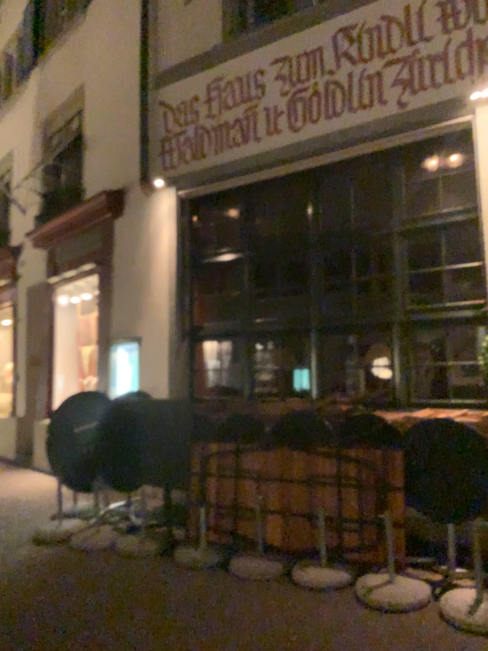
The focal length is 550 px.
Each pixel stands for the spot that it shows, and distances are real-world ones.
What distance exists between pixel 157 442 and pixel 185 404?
18.0 inches

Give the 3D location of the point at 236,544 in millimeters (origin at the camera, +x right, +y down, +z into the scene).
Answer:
(-50, 1732, 4230)

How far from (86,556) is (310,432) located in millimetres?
2000

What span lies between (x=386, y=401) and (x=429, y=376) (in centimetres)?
42

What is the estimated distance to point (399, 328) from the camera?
16.0 feet

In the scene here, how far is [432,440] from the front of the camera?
3746 mm

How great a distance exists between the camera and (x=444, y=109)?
15.1 feet

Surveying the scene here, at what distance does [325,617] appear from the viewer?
317 centimetres

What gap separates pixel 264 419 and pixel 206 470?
640 millimetres

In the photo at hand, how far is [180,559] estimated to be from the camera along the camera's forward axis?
163 inches

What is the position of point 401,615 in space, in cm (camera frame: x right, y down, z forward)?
(91, 170, 315)

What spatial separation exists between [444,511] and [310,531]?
95 centimetres

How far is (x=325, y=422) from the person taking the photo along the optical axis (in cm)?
420

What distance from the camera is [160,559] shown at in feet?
13.6

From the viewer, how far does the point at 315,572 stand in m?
3.63

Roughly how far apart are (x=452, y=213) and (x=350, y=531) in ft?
8.90

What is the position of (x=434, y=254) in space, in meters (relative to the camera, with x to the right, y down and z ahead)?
(1.66, -0.55, 4.76)

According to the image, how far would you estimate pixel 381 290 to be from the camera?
4980 millimetres
